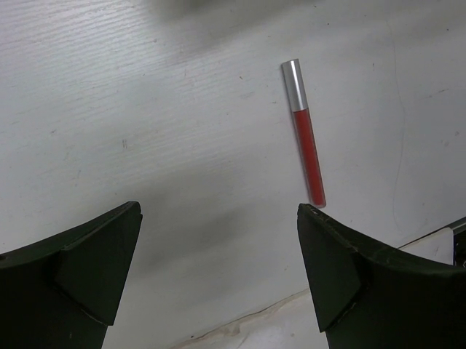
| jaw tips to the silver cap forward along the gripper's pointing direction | 134 mm |
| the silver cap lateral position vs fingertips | 57 mm right |
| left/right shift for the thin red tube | 69 mm right |
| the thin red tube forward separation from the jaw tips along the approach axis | 107 mm |
